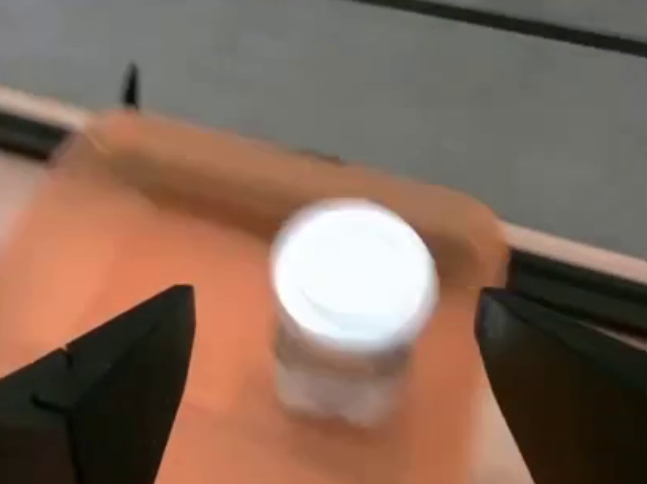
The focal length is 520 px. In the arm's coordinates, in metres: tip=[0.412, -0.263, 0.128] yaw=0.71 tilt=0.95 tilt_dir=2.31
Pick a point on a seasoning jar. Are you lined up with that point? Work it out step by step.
Seasoning jar: pixel (354, 274)
Going straight down, the gripper lands at: (333, 366)
Offset right in the picture ≈ 0.007 m
Offset up in the picture ≈ 0.022 m
Picture right, in the arm's axes = (cos(yaw), sin(yaw)) = (cos(0.71), sin(0.71)) = (0.758, 0.652)
Picture up, in the arm's axes = (-sin(yaw), cos(yaw)) = (-0.652, 0.758)
Move = offset right * picture right + offset up * picture up = 0.007 * (0.758, 0.652) + 0.022 * (-0.652, 0.758) = (-0.009, 0.021) m
Target = tip + move = (0.412, -0.263) + (-0.009, 0.021) = (0.403, -0.242) m
Distance to move = sqrt((-0.009)^2 + 0.021^2) = 0.023 m
Lined up (within 0.02 m)? 0.023 >= 0.02, so no
